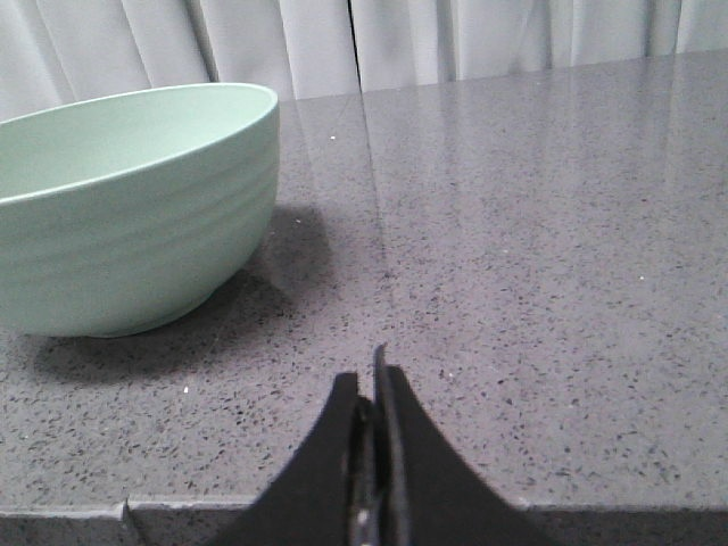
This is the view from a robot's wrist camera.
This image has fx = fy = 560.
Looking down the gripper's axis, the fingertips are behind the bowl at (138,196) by 11 centimeters.
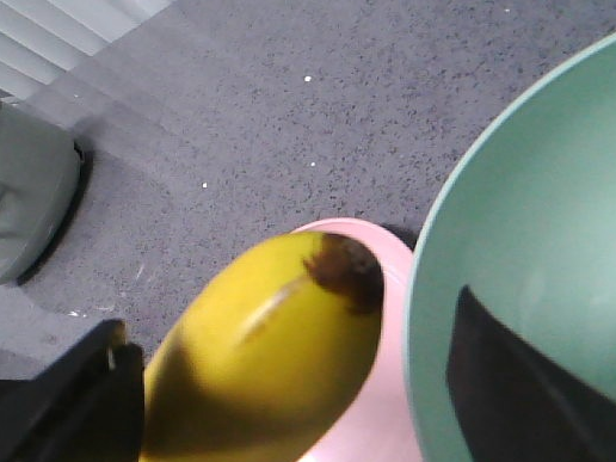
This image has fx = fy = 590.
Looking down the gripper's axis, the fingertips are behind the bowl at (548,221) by 13 centimeters.
